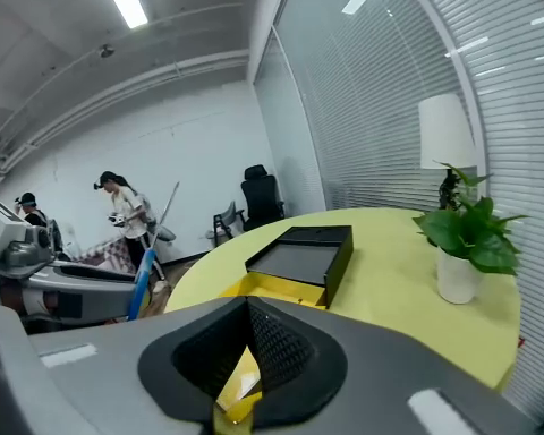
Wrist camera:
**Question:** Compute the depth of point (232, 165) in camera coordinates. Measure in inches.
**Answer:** It's about 96.8 in away.

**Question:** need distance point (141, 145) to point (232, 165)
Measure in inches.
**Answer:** Best guess: 59.6 in.

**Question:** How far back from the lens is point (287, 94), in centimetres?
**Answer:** Roughly 139.9 cm from the viewpoint.

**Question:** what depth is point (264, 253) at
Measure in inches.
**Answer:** Its depth is about 18.6 in.

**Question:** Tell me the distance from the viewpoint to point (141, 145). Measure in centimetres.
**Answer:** 205.2 cm.

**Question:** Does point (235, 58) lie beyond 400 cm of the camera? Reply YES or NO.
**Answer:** NO.

